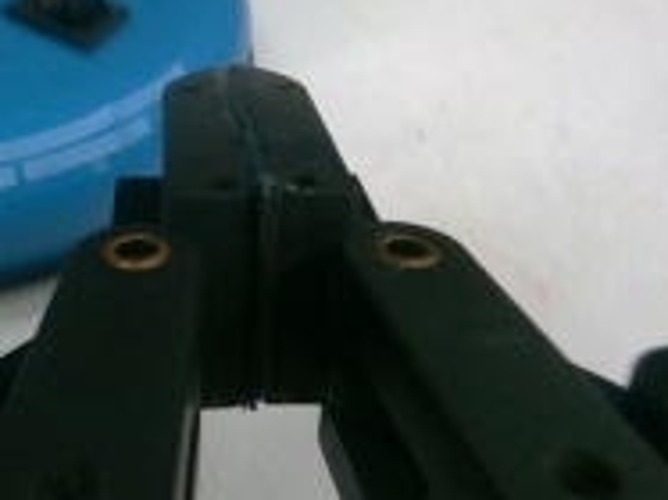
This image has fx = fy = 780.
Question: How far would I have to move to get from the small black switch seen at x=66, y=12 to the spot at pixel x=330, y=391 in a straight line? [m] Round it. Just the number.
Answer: 0.10

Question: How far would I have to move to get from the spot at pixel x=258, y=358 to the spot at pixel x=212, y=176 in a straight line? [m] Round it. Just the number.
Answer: 0.02

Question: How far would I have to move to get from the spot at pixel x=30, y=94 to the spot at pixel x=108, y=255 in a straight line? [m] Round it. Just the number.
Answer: 0.07

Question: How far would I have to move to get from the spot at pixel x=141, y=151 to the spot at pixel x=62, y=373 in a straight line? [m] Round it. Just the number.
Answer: 0.09

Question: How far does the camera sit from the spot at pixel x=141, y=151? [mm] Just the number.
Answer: 140

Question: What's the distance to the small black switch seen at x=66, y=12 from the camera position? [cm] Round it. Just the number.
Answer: 15

